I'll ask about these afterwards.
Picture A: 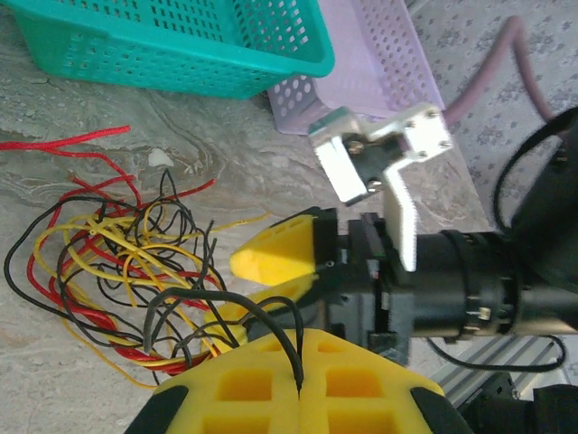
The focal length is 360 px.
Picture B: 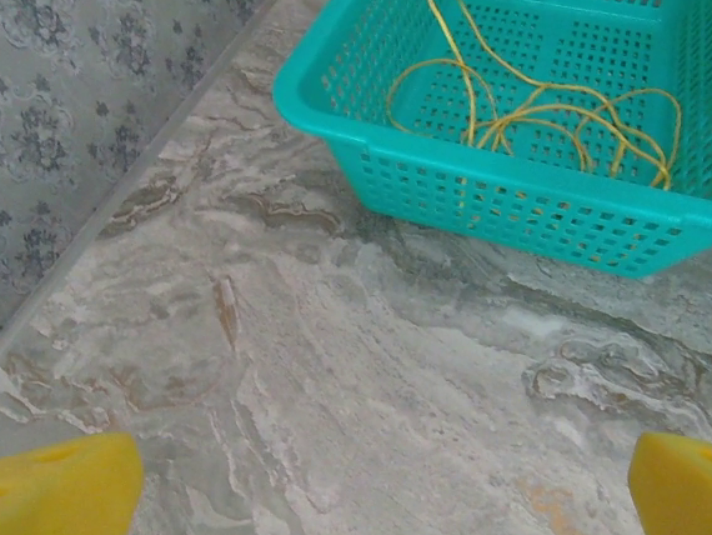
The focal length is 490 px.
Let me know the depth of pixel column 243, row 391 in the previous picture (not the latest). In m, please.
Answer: 0.072
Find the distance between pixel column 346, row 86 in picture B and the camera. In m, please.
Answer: 0.305
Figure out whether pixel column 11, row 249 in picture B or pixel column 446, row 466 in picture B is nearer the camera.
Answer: pixel column 446, row 466 in picture B
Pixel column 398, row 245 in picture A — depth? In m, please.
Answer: 0.170
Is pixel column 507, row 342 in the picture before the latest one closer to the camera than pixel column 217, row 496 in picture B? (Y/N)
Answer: N
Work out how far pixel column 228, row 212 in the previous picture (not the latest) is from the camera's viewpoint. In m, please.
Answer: 0.336
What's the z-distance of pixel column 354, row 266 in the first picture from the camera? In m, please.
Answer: 0.163
